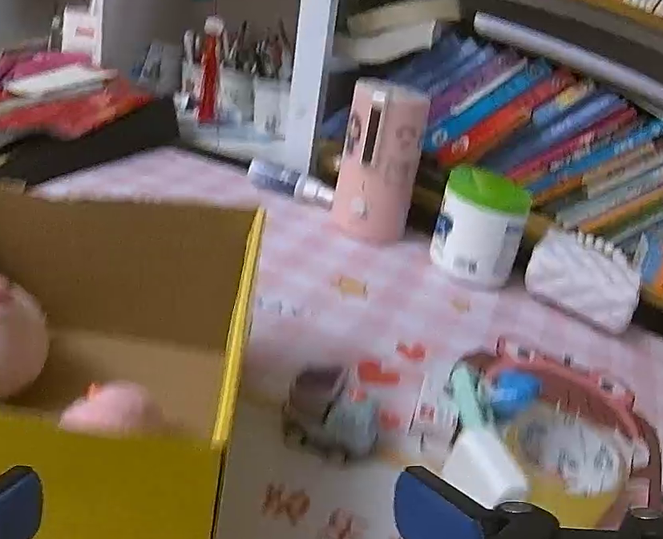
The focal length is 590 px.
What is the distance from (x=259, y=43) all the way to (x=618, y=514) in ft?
2.689

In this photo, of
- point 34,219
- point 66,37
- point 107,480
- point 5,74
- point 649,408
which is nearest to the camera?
point 107,480

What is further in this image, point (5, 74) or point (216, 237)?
point (5, 74)

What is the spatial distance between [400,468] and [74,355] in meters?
0.234

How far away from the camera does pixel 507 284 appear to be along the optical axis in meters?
0.626

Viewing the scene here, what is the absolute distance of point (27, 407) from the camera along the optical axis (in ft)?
1.092

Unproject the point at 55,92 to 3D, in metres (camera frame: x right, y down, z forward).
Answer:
(-0.375, -0.259, 0.753)

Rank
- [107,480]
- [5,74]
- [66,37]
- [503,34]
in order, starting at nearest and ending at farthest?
[107,480] → [503,34] → [5,74] → [66,37]

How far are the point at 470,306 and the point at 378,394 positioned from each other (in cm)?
18.1

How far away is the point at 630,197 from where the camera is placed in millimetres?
659

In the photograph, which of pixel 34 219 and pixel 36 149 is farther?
pixel 36 149

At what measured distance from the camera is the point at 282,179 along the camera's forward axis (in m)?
0.712

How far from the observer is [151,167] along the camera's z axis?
2.433 ft

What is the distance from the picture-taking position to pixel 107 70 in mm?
904

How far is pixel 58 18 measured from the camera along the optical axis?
3.602ft

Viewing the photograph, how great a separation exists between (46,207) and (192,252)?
10.6 centimetres

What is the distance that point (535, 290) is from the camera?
1.965ft

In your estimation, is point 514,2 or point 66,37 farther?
point 66,37

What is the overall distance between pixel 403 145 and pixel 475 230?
11.2cm

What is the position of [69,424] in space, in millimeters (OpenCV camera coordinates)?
(-89, 53, 186)

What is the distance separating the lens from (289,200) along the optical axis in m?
0.708

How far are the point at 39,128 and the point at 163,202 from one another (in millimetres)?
403

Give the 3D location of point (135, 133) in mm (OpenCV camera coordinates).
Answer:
(-258, -189, 767)
